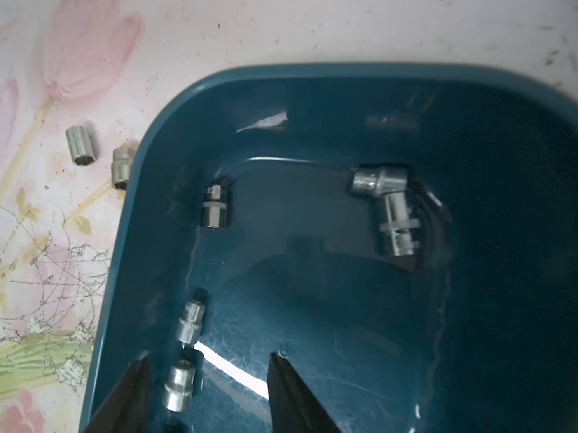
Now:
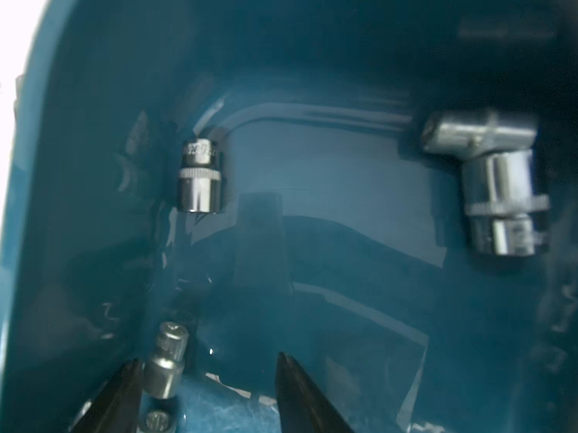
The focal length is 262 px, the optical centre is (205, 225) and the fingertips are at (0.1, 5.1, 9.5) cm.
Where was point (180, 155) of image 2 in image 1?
[203, 193]
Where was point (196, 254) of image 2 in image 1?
[211, 253]
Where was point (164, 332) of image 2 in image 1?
[188, 302]
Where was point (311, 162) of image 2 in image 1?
[284, 198]
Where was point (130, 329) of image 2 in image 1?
[168, 299]
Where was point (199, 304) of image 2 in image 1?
[212, 287]
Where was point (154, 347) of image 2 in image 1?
[182, 313]
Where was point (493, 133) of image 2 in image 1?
[383, 182]
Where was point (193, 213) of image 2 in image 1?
[209, 228]
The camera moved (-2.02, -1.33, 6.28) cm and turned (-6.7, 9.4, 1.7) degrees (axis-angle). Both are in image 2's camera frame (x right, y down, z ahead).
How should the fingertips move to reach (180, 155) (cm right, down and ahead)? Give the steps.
In image 1: (203, 193)
Lens distortion: small
With the camera's turn undone = (203, 193) rotated by (6.7, -9.4, -1.7) degrees = (158, 161)
Parallax in x = 158 - 180 = -22 px
Pixels from centre = 158 - 205 = -47 px
Depth = (focal length * move right - pixels from centre * move ahead) / parallax = (262 * (-2.02) - (-47) * 6.28) / (-22) = (-529.24 - (-295.16)) / (-22) = -234.08 / (-22) = 10.6 cm
Right of the camera = (x - centre x) * depth / focal length = (180 - 205) * 10.6 / 262 = -1.0 cm
Down from the camera = (y - centre y) * depth / focal length = (155 - 225) * 10.6 / 262 = -2.8 cm
Offset = (right, down, depth) - fingertips = (-1.0, -2.8, 10.6) - (0.1, 5.1, 9.5) = (-1.1, -7.9, 1.1) cm
If I closed now, would that point be between the fingertips? no
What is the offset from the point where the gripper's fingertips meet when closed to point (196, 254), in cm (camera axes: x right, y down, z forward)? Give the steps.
In image 1: (211, 253)
Lens distortion: small
With the camera's turn undone = (211, 253) rotated by (6.7, -9.4, -1.7) degrees = (168, 223)
Parallax in y = 223 - 254 = -31 px
Pixels from centre = 223 - 225 = -2 px
Depth = (focal length * move down - pixels from centre * move ahead) / parallax = (262 * (-1.33) - (-2) * 6.28) / (-31) = (-348.46 - (-12.56)) / (-31) = -335.9 / (-31) = 10.8 cm
Right of the camera = (x - centre x) * depth / focal length = (196 - 205) * 10.8 / 262 = -0.4 cm
Down from the camera = (y - centre y) * depth / focal length = (254 - 225) * 10.8 / 262 = 1.2 cm
Offset = (right, down, depth) - fingertips = (-0.4, 1.2, 10.8) - (0.1, 5.1, 9.5) = (-0.5, -3.9, 1.3) cm
If I closed now, would that point be between the fingertips? no
